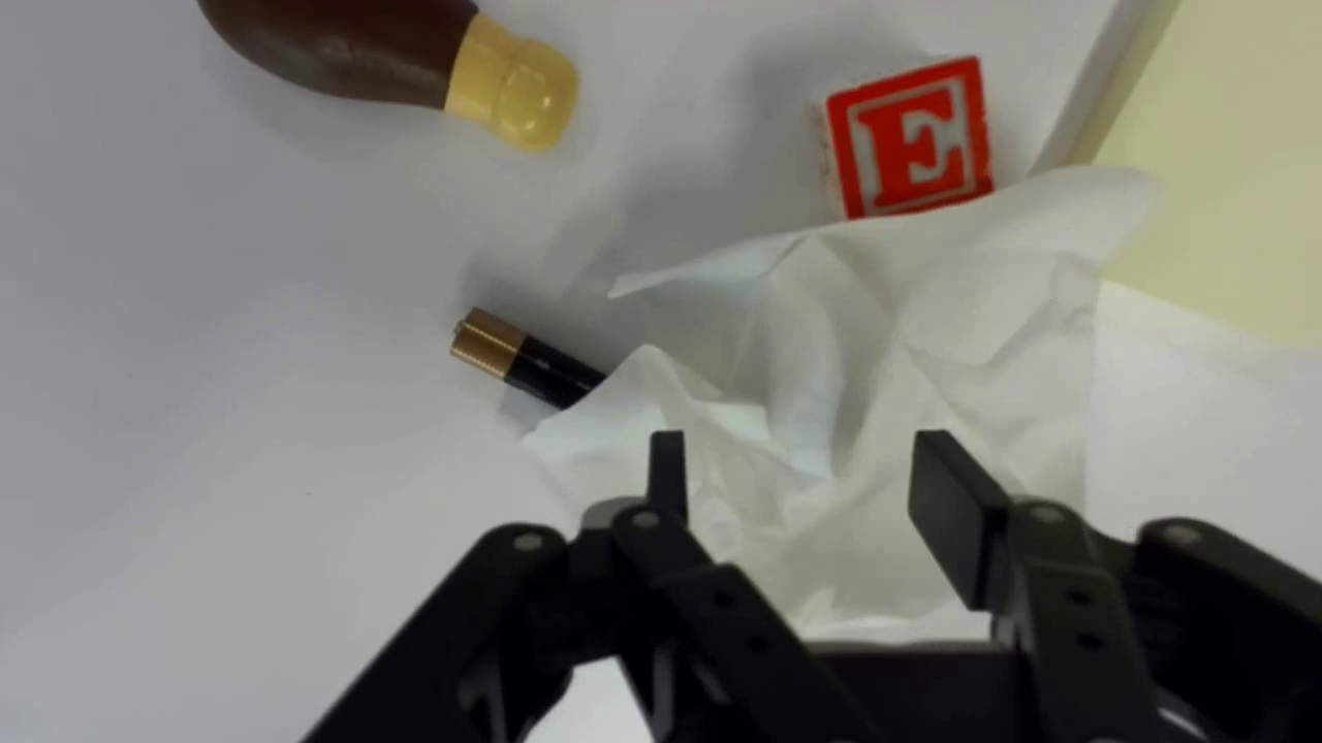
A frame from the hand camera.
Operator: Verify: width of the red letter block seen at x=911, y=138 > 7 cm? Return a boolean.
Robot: false
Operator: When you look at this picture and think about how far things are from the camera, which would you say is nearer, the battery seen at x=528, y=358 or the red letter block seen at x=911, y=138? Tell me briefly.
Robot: Going with the red letter block.
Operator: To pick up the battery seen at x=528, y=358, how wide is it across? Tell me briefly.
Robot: Looks like 1.4 cm.
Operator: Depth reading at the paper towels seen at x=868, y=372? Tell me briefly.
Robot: Roughly 17.0 cm.
